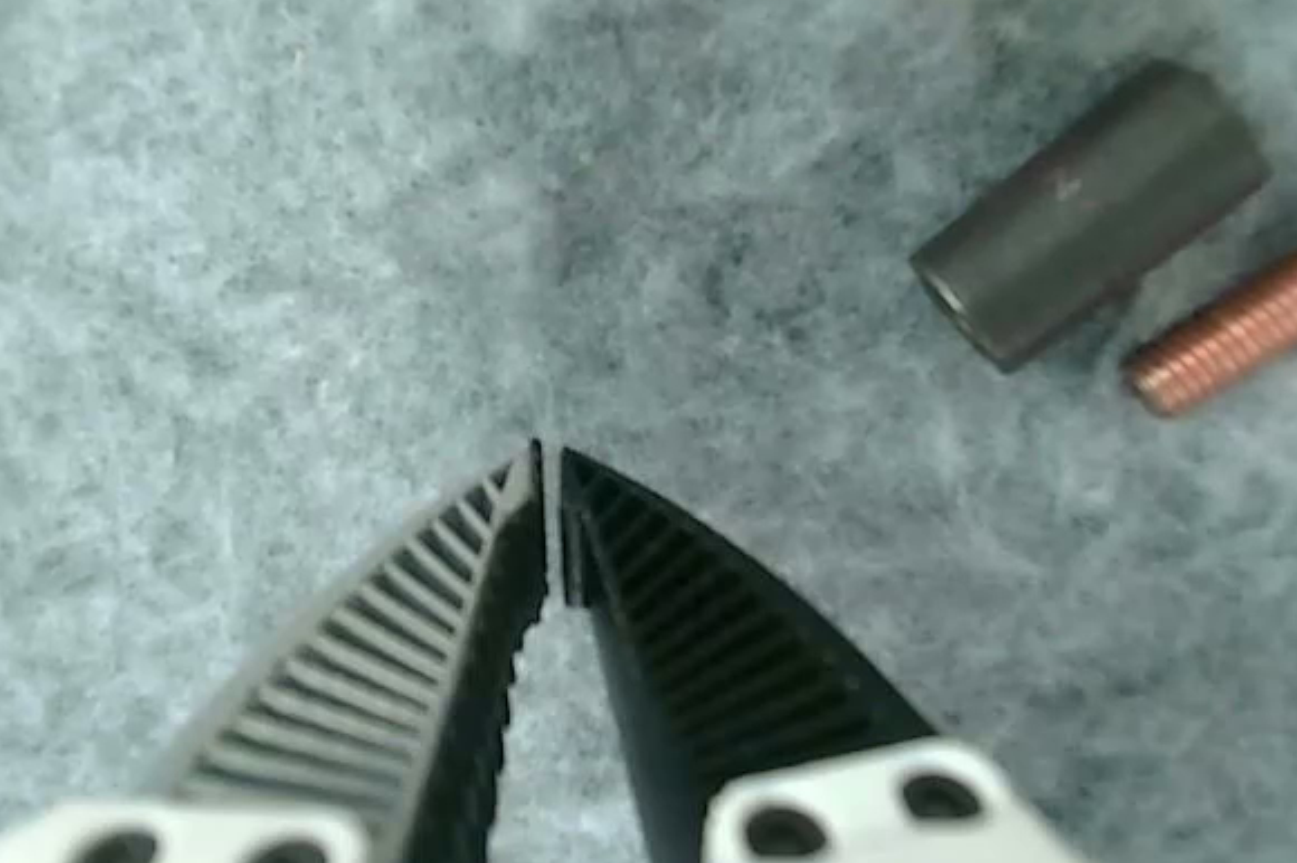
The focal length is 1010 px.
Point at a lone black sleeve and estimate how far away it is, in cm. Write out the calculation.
Pixel: (1087, 211)
Edges: (1042, 149), (1144, 277)
Span in pixels = √((1144 - 1042)² + (277 - 149)²) = 164 px
True span ≈ 1.7 cm
Depth = focal length × true span / span in pixels = 1010 × 1.7 / 164 = 10.5 cm
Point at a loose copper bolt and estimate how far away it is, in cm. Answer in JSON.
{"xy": [1255, 340], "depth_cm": 11.4}
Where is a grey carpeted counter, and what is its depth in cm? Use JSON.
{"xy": [273, 92], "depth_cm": 12.0}
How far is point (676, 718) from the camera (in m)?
0.085
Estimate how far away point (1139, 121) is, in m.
0.104
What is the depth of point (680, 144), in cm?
12.0
